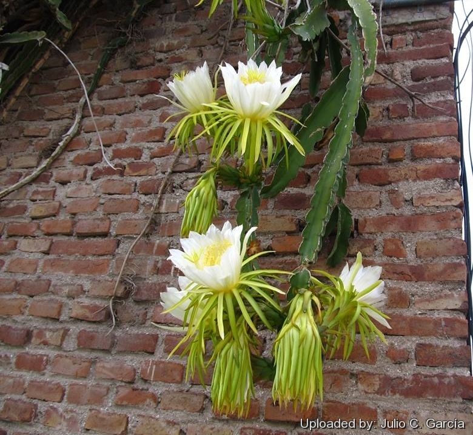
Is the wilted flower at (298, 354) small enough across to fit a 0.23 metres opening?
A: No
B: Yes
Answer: B
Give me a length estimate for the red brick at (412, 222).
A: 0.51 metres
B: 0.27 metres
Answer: B
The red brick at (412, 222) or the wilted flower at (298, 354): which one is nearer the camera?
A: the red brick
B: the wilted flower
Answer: B
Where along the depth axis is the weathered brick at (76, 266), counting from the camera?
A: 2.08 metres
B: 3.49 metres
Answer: A
